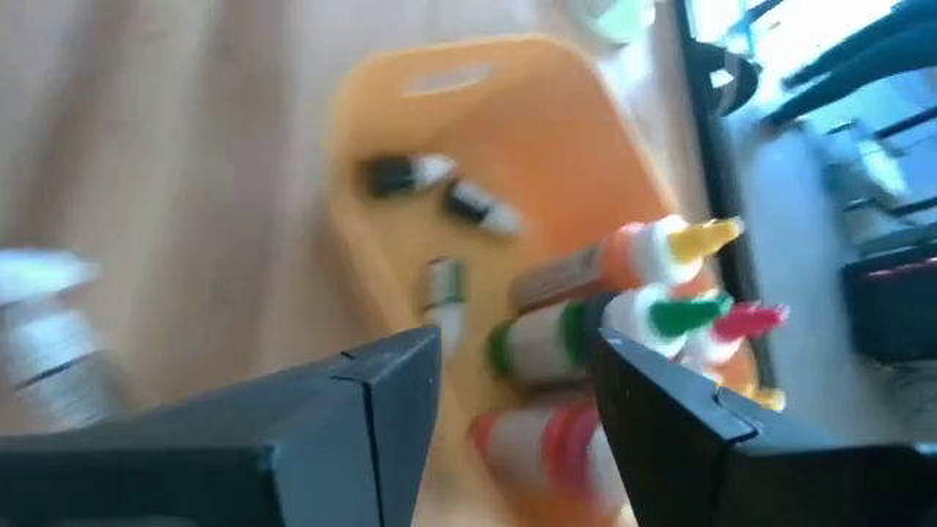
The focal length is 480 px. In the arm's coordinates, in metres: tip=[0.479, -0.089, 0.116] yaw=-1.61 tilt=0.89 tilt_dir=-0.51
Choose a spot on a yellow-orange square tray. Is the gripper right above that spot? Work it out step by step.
Yellow-orange square tray: pixel (513, 129)
Spot straight below the gripper: (367, 403)
Gap right in the picture ≈ 0.056 m
Gap up in the picture ≈ 0.143 m
Picture right, in the arm's axes = (cos(yaw), sin(yaw)) = (cos(-1.61), sin(-1.61)) = (-0.039, -0.999)
Picture up, in the arm's axes = (-sin(yaw), cos(yaw)) = (0.999, -0.039)
Move = gap right × picture right + gap up × picture up = 0.056 × (-0.039, -0.999) + 0.143 × (0.999, -0.039) = (0.141, -0.062) m
Goal = tip + move = (0.479, -0.089) + (0.141, -0.062) = (0.620, -0.151) m
Distance to move = √(0.141² + (-0.062)²) = 0.154 m
Lined up (within 0.02 m)? 0.154 ≥ 0.02, so no
